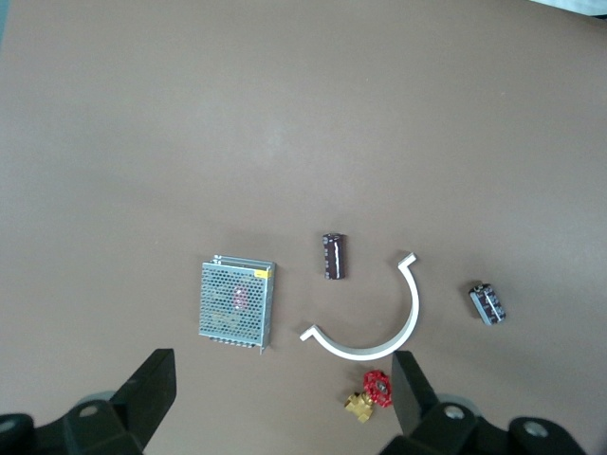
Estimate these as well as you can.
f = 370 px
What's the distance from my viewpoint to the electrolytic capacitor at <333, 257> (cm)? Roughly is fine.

51 centimetres

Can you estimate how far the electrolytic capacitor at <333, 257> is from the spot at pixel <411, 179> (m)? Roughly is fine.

0.15 metres

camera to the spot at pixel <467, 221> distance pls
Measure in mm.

492 millimetres

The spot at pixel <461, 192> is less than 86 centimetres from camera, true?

yes

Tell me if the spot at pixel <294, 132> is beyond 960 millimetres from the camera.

no

